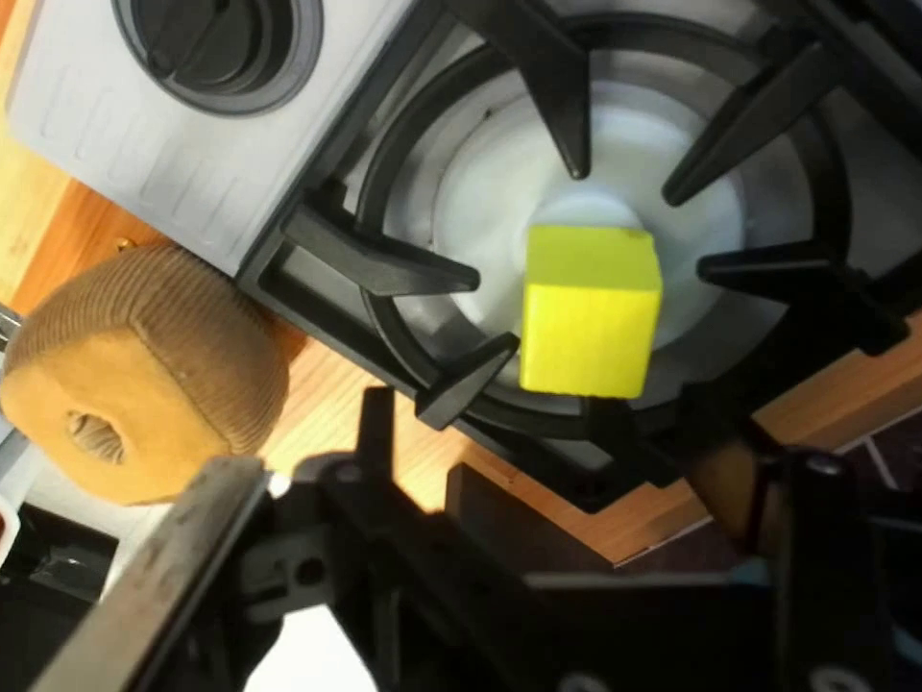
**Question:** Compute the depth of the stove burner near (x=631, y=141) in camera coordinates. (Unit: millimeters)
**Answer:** 153 millimeters

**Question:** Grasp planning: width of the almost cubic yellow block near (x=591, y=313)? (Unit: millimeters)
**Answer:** 28 millimeters

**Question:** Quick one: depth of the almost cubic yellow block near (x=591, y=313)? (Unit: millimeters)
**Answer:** 148 millimeters

